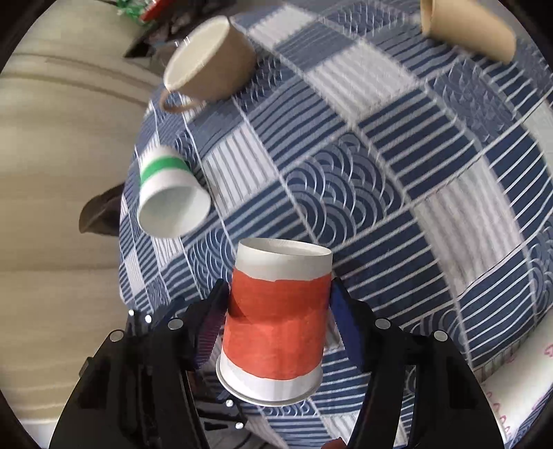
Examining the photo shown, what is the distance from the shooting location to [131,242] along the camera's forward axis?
1.063ft

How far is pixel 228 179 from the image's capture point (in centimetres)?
19.9

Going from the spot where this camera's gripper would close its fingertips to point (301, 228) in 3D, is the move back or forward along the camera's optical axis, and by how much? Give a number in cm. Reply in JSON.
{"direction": "forward", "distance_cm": 3.0}

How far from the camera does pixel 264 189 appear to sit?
6.98 inches

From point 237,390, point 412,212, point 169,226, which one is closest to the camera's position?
point 237,390

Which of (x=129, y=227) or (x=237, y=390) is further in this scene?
(x=129, y=227)

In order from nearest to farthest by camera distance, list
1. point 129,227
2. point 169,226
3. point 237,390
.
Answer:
1. point 237,390
2. point 169,226
3. point 129,227

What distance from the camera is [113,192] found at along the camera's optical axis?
0.638 meters

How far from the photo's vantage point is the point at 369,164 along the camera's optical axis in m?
0.133

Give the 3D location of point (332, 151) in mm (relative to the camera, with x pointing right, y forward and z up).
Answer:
(42, 147, 59)

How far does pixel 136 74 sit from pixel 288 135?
1050mm

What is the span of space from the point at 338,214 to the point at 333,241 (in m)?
0.020

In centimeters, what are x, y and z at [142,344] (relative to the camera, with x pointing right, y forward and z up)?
(-5.5, 6.5, -4.7)

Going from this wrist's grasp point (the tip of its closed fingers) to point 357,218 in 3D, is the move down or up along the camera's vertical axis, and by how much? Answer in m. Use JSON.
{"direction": "up", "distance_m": 0.045}

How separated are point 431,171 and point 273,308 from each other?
0.130 meters

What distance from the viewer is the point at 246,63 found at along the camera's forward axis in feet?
0.533

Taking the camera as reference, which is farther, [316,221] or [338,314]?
[316,221]

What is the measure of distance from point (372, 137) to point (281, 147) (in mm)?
76

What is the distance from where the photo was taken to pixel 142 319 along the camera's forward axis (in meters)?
0.191

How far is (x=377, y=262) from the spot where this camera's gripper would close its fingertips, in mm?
69

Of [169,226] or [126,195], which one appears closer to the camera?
[169,226]

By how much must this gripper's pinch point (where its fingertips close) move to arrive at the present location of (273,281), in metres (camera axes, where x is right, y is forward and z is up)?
(-0.002, -0.037, 0.014)

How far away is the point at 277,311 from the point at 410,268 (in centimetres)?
9.2

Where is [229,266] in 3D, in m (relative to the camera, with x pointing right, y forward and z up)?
(-0.044, 0.196, -0.034)

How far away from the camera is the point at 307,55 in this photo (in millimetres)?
156

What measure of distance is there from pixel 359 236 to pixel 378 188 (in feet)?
0.118

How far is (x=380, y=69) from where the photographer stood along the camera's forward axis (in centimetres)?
12.2
